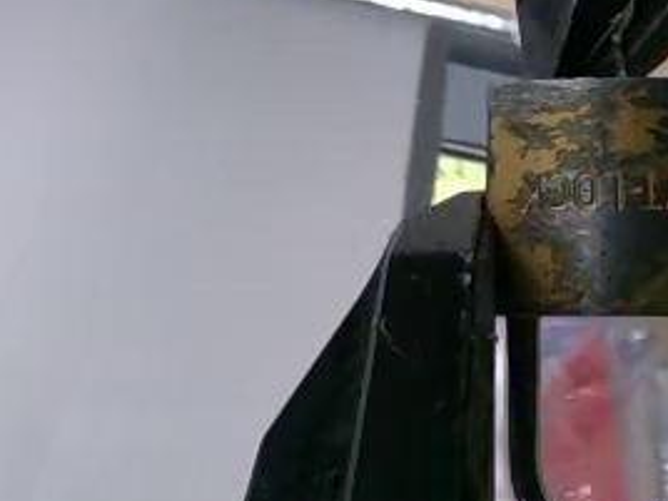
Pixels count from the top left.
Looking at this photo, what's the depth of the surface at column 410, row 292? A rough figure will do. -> 0.08 m
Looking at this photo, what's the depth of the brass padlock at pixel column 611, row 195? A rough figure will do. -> 0.09 m
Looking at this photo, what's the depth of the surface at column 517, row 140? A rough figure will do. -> 0.09 m
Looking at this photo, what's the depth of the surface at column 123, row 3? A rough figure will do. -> 0.95 m
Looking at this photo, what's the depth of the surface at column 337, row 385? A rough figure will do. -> 0.07 m
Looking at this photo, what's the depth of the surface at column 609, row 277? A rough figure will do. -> 0.09 m
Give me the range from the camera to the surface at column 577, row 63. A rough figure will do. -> 0.10 m
